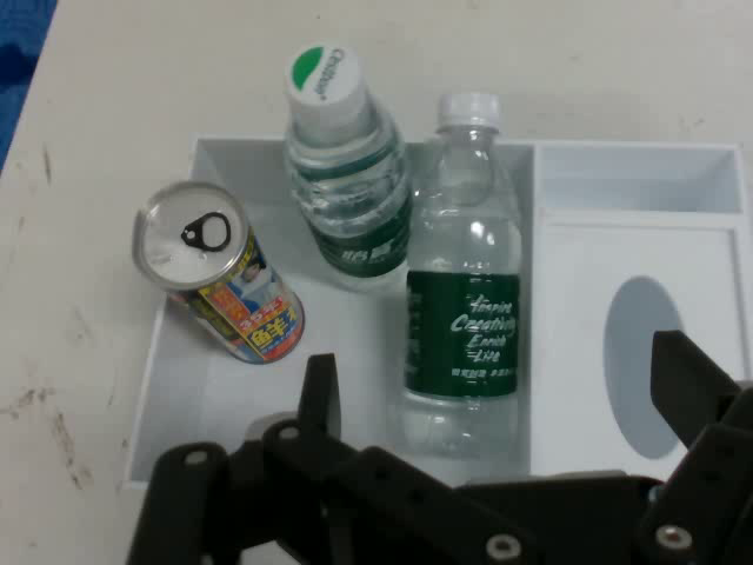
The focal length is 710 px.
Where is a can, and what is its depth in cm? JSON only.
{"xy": [220, 288], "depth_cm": 32.4}
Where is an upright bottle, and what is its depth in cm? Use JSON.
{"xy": [351, 177], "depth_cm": 30.7}
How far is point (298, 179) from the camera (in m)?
0.319
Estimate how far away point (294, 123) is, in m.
0.292
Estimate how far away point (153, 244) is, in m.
0.319
